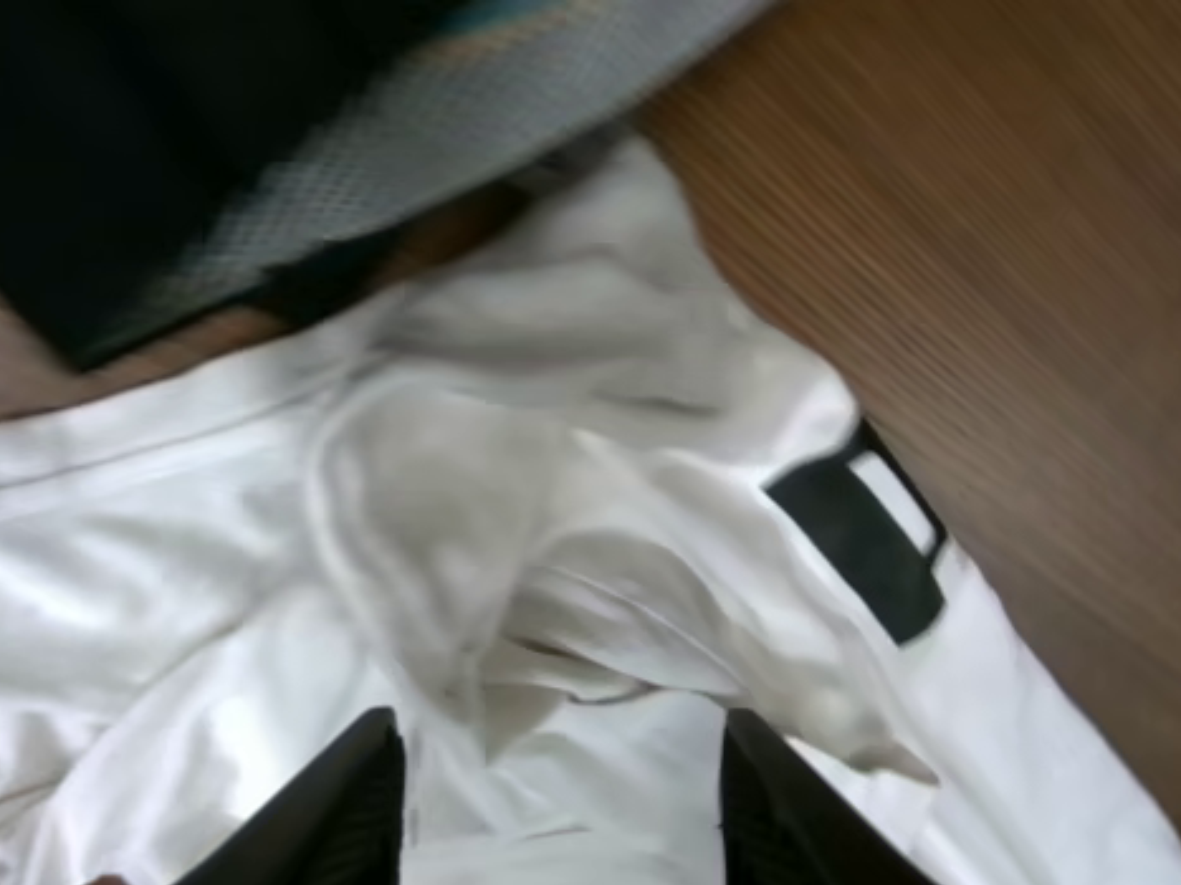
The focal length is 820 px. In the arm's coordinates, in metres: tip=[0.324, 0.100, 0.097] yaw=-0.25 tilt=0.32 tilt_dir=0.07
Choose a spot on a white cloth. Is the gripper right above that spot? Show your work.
White cloth: pixel (428, 517)
Going straight down, the gripper lands at: (429, 453)
Offset right in the image ≈ -0.001 m
Offset up in the image ≈ -0.015 m
Image right, in the arm's axes = (cos(yaw), sin(yaw)) = (cos(-0.25), sin(-0.25)) = (0.969, -0.247)
Image up, in the arm's axes = (-sin(yaw), cos(yaw)) = (0.247, 0.969)
Move = offset right × image right + offset up × image up = -0.001 × (0.969, -0.247) + (-0.015) × (0.247, 0.969) = (-0.005, -0.014) m
Target = tip + move = (0.324, 0.100) + (-0.005, -0.014) = (0.319, 0.086) m
Distance to move = √((-0.005)² + (-0.014)²) = 0.015 m
Lined up (within 0.02 m)? 0.015 < 0.02, so yes
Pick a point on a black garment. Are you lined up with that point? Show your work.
Black garment: pixel (69, 122)
Going straight down, the gripper lands at: (429, 453)
Offset right in the image ≈ -0.038 m
Offset up in the image ≈ 0.067 m
Image right, in the arm's axes = (cos(yaw), sin(yaw)) = (cos(-0.25), sin(-0.25)) = (0.969, -0.247)
Image up, in the arm's axes = (-sin(yaw), cos(yaw)) = (0.247, 0.969)
Move = offset right × image right + offset up × image up = -0.038 × (0.969, -0.247) + 0.067 × (0.247, 0.969) = (-0.020, 0.074) m
Target = tip + move = (0.324, 0.100) + (-0.020, 0.074) = (0.304, 0.174) m
Distance to move = √((-0.020)² + 0.074²) = 0.077 m
Lined up (within 0.02 m)? 0.077 ≥ 0.02, so no
